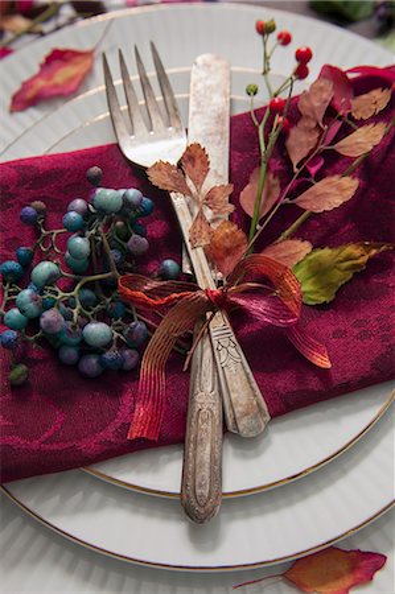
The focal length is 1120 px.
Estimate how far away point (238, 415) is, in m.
0.506
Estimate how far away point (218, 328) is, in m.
0.517
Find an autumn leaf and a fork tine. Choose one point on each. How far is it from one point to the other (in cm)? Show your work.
Autumn leaf: at (54, 78), depth ~ 63.5 cm
Fork tine: at (115, 107), depth ~ 59.1 cm
Gap in the image plane ~ 4.5 cm
Depth gap = 63.5 - 59.1 = 4.4 cm
Total distance = sqrt(gap in the image plane**2 + depth gap**2) = sqrt(4.5**2 + 4.4**2) = 6.3 cm
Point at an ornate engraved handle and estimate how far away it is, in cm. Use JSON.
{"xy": [202, 438], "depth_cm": 50.1}
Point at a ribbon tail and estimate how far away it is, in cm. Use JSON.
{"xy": [157, 366], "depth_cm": 51.6}
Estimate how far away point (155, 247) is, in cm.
55.5
